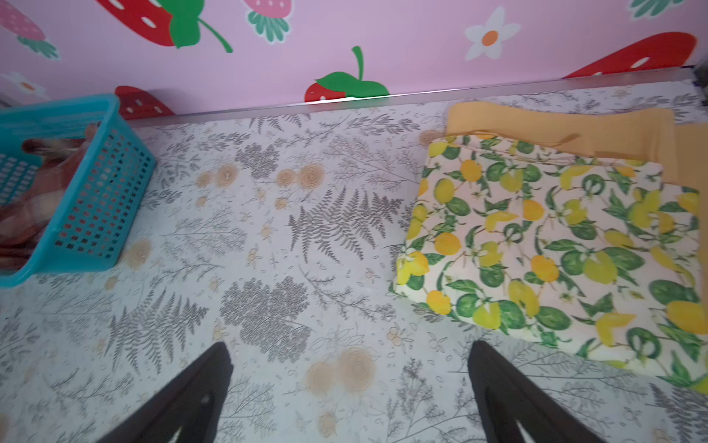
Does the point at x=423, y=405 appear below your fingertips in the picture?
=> Yes.
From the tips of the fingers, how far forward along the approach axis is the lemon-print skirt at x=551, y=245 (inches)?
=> About 5 inches, forward only.
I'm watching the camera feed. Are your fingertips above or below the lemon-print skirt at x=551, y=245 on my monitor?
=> The fingertips appear below the lemon-print skirt at x=551, y=245 in the photo.
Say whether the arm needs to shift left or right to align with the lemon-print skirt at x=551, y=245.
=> The lemon-print skirt at x=551, y=245? right.
